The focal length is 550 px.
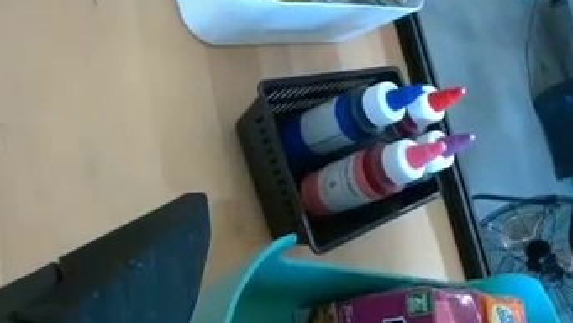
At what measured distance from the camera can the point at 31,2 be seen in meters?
0.319

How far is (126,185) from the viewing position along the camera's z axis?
0.327 metres

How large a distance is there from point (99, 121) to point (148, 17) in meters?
0.083

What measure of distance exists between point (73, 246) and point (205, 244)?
21.5 centimetres

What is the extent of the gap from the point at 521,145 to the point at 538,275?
39.84 inches

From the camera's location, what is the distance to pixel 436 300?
280mm

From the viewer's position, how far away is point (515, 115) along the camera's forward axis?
2525mm

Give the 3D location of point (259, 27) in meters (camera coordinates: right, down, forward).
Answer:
(-0.018, -0.092, 0.375)

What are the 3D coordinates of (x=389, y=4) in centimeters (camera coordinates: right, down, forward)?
(8.1, -12.4, 41.9)

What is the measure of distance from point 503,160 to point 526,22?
109.1 cm

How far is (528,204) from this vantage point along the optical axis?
1849 mm

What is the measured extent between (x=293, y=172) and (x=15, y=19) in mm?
202

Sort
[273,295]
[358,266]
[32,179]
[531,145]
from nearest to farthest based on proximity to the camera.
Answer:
[32,179] < [273,295] < [358,266] < [531,145]

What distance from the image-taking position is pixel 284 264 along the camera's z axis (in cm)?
29.1

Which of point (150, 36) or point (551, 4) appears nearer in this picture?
point (150, 36)

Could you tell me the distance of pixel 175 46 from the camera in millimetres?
373

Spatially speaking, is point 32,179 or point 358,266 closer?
point 32,179

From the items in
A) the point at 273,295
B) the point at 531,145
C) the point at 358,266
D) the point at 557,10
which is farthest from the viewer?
the point at 557,10

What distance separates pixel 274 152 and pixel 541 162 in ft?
8.416

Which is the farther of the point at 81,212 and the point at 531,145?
the point at 531,145

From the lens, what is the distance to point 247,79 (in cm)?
40.6

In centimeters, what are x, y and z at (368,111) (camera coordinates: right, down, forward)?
(5.4, -3.2, 35.0)

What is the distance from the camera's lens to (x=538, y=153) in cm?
257.3
